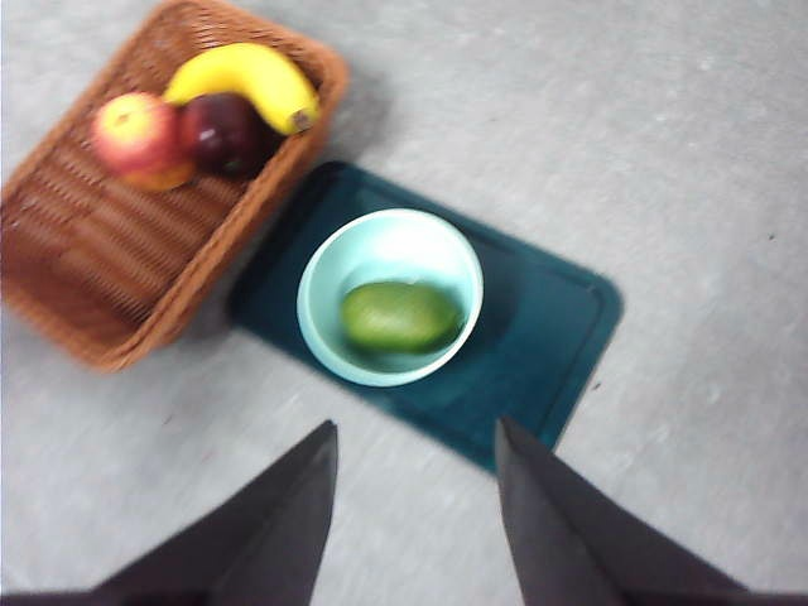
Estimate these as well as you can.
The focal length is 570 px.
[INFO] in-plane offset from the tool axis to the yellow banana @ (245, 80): 4.9 inches to the left / 2.8 inches up
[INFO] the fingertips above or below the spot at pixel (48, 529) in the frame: Above
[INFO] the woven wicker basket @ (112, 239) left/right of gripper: Left
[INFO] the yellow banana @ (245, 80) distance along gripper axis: 13.8 inches
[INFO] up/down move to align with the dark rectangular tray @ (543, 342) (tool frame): 4.0 inches down
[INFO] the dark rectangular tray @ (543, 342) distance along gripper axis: 10.2 inches
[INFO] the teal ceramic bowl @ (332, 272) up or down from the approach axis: Down
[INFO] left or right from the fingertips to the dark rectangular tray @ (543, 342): Right
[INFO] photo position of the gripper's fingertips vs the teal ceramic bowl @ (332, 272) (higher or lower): Lower
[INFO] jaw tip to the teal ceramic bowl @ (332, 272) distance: 11.2 inches
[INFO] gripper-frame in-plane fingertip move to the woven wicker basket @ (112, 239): 9.8 inches to the left / 2.0 inches down
